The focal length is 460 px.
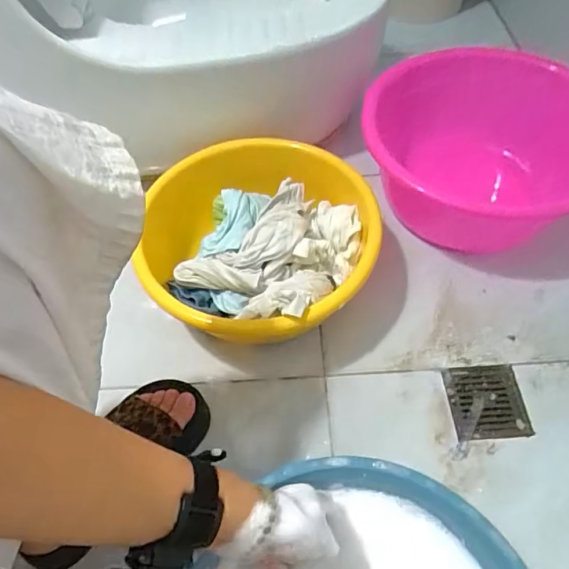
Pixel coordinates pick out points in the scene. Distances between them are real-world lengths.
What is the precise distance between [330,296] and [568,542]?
1.261ft

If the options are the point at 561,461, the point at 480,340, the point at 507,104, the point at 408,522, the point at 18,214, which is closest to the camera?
the point at 18,214

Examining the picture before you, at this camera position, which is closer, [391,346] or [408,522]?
[408,522]

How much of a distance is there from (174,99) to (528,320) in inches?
23.64

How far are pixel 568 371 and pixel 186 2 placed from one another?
2.889ft

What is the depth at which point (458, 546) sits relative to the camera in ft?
1.529

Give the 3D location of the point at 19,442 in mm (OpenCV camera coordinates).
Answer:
(-147, 88, 256)

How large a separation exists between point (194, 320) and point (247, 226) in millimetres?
182

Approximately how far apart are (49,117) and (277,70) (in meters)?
0.415

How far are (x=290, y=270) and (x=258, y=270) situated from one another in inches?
2.13

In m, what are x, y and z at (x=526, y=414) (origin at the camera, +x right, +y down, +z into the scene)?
(0.320, 0.171, 0.611)

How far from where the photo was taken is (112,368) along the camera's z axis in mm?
647

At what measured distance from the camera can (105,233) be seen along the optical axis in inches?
13.18

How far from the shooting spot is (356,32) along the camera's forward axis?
662 millimetres

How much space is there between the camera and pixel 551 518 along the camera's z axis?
537 mm

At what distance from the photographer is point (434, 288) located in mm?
718

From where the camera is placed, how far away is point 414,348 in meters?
0.671

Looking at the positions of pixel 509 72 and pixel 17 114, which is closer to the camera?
pixel 17 114

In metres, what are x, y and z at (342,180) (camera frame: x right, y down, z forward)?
(0.088, -0.159, 0.704)

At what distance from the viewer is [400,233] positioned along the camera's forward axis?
770 mm

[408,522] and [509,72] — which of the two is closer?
[408,522]

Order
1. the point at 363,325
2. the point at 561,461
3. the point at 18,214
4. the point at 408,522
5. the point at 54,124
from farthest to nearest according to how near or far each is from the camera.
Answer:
the point at 363,325 → the point at 561,461 → the point at 408,522 → the point at 54,124 → the point at 18,214

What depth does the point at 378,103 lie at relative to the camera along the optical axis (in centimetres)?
74.1
